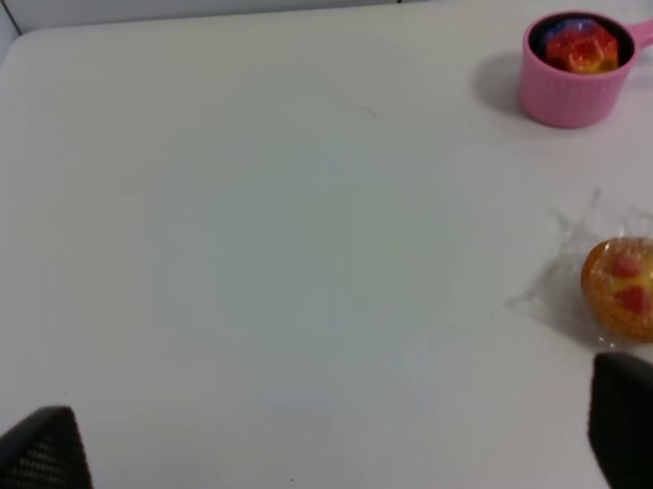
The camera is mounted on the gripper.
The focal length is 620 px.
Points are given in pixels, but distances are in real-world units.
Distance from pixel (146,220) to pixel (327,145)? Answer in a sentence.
Measured in 3D, the distance from pixel (327,145) to pixel (146,220) is 7 in.
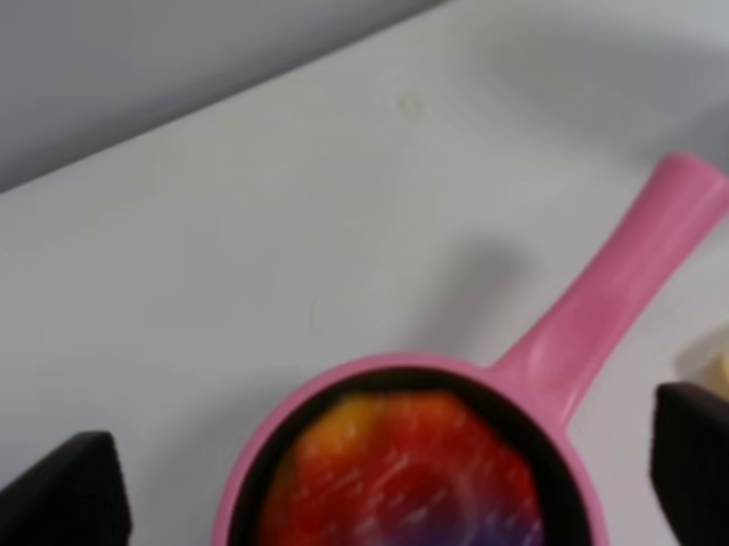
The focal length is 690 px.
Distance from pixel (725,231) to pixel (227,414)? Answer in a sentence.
Measured in 3D, the distance from pixel (227,414) to pixel (725,231) is 7 in.
